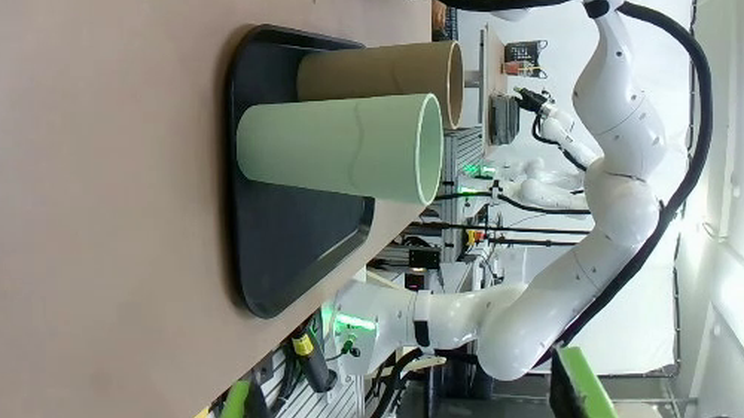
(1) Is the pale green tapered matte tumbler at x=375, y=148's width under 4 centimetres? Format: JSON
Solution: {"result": false}
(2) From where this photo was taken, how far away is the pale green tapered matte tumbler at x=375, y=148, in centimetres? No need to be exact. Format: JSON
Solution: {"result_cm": 37}
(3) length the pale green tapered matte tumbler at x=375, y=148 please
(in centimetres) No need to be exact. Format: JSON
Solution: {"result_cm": 16}
